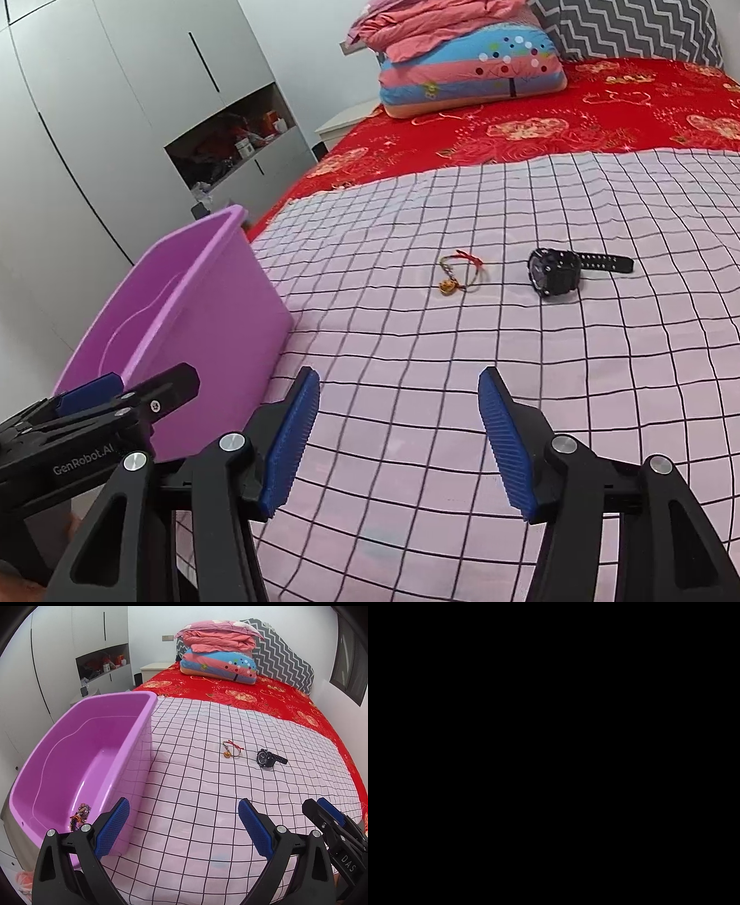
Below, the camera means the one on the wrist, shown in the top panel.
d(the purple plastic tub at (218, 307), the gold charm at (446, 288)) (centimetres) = 27.5
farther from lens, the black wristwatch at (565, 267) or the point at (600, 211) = point at (600, 211)
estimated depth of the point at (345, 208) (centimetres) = 72.5
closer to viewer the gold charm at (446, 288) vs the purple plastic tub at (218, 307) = purple plastic tub
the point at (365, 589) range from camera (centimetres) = 21.3
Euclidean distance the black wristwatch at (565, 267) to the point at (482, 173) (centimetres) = 35.6
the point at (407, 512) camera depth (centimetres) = 25.6
